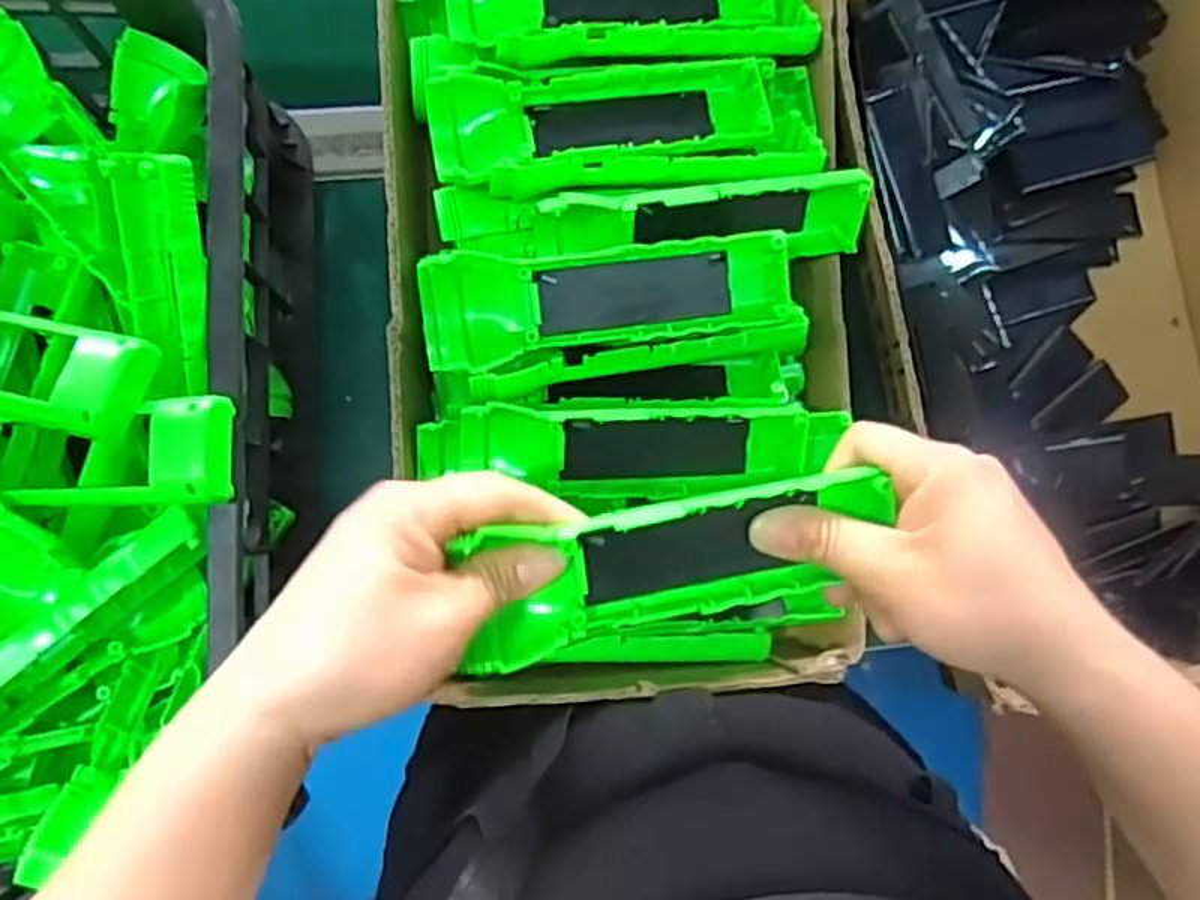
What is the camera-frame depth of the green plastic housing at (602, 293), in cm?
40.4
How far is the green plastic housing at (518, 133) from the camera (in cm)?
41.5
